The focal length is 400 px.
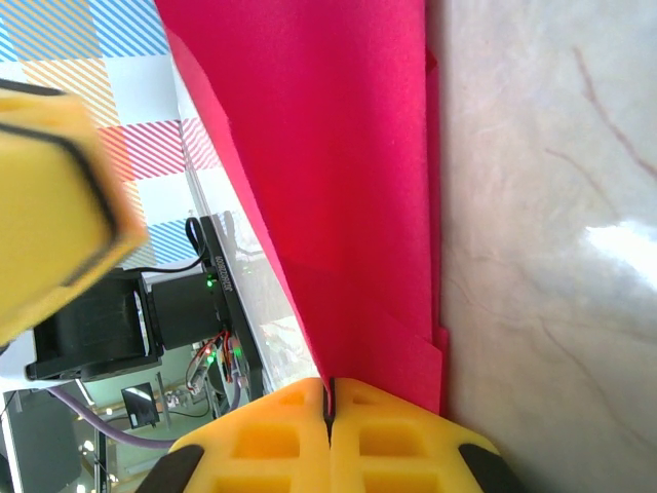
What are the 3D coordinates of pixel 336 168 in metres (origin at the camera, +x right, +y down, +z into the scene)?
(0.002, -0.014, 0.073)

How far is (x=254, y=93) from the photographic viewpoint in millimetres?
72

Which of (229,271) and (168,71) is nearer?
(229,271)

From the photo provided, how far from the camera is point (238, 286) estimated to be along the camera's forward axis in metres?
0.321

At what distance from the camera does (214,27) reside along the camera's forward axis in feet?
0.226

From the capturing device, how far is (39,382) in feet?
0.982

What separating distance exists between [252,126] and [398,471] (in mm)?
61

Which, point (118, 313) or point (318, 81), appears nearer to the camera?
point (318, 81)

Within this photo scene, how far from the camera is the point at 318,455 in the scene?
0.198ft

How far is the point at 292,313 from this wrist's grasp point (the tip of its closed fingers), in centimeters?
8.3

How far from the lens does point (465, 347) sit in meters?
0.067

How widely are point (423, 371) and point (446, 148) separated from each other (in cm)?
4.0

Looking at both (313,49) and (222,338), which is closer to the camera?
(313,49)

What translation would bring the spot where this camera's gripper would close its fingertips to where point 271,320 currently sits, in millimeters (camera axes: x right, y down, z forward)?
(-30, 5, 131)

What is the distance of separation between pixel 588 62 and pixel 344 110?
3.8cm

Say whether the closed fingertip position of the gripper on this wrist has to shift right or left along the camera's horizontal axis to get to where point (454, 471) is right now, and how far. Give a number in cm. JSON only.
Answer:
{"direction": "right", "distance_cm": 1.7}

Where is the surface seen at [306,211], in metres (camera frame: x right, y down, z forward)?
(-0.003, -0.007, 0.078)

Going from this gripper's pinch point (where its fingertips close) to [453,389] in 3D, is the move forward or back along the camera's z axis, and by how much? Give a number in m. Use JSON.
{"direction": "back", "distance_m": 0.020}

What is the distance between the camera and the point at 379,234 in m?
0.072

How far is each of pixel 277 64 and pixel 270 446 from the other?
2.66 inches

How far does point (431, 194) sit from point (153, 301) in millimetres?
327

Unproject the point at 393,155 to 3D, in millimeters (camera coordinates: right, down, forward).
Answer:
(11, -15, 65)

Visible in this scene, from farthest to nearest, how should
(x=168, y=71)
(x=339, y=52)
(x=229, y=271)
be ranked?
(x=168, y=71), (x=229, y=271), (x=339, y=52)

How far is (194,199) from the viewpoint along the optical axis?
0.545m

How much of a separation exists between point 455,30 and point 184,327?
340mm

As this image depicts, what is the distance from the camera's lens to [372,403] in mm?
77

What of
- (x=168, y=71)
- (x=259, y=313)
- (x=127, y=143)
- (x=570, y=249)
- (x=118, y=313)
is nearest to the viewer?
(x=570, y=249)
